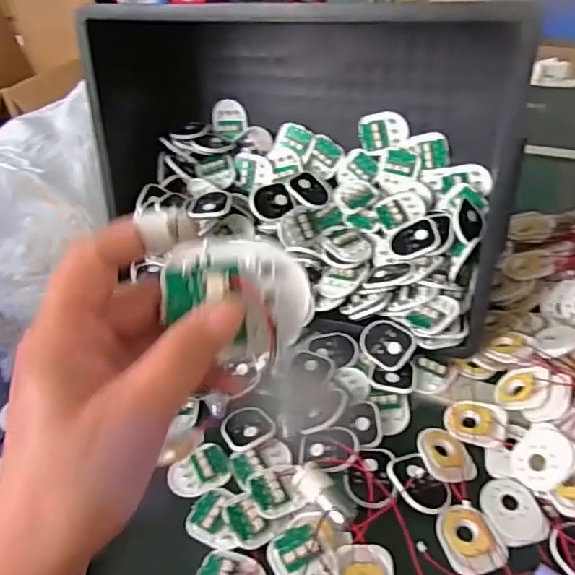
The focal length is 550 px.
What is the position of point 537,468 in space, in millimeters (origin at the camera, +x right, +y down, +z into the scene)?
(226, 164, 495)

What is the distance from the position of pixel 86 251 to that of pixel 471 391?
1.577ft

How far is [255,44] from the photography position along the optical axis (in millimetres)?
696

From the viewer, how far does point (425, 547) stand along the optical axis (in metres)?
0.47

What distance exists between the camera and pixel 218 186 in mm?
715

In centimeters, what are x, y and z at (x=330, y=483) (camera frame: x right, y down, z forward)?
(3.8, 17.5, 49.0)

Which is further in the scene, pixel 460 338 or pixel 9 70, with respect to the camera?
pixel 9 70

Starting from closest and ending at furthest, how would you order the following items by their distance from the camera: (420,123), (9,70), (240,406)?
(240,406)
(420,123)
(9,70)

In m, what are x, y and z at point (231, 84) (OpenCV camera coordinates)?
(-0.074, -0.269, 0.728)

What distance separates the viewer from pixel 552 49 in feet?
6.25

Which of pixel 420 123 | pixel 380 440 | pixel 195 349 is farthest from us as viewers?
pixel 420 123

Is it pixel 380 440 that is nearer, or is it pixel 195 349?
pixel 195 349

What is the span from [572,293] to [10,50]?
1.38 meters

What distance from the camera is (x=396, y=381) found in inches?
23.22

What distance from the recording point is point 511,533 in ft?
1.55

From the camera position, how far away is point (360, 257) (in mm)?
651

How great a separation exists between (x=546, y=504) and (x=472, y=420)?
0.10 m

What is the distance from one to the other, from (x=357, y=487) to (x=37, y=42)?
142.2 centimetres

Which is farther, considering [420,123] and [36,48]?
[36,48]

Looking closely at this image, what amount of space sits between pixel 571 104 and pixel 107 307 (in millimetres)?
1365

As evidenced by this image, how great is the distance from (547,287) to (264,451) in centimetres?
39.9

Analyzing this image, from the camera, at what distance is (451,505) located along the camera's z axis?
0.49 m

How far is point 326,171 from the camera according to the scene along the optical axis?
727 mm
